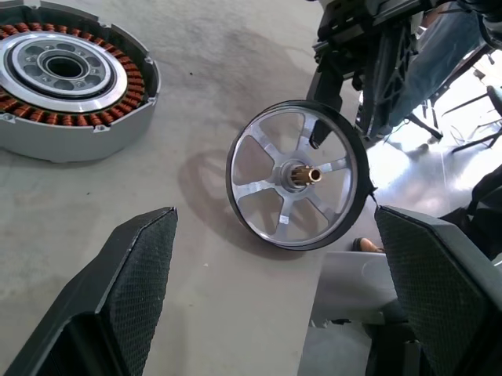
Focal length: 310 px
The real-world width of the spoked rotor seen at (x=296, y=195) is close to 9 cm.
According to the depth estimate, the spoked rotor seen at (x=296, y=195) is 20 cm from the camera.
